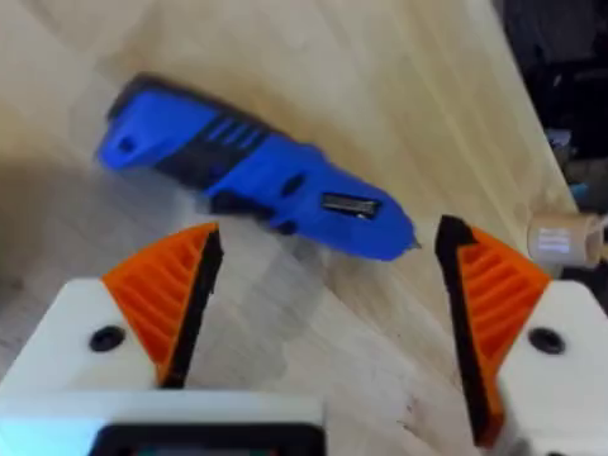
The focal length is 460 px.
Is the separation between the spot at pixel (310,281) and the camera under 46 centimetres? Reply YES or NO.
YES
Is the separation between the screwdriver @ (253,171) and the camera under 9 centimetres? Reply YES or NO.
NO
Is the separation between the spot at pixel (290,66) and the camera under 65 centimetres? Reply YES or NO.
YES
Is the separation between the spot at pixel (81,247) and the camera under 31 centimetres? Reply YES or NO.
YES
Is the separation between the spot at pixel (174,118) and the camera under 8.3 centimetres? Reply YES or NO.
NO
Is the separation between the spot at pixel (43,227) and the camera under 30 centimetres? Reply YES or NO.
YES
